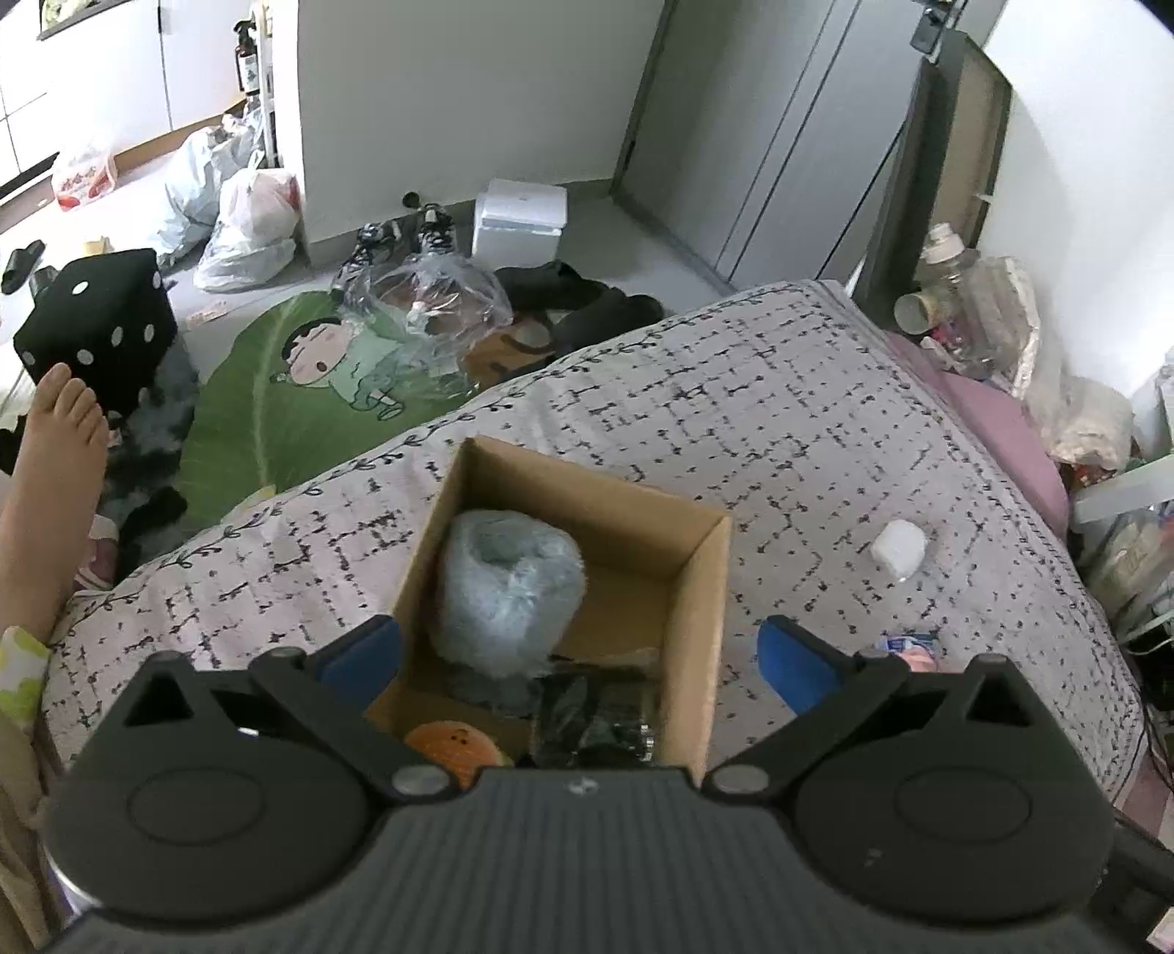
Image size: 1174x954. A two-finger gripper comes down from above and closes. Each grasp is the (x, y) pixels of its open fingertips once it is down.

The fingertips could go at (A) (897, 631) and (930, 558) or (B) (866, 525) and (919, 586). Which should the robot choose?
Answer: B

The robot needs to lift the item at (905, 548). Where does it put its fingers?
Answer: [[875, 518], [916, 586]]

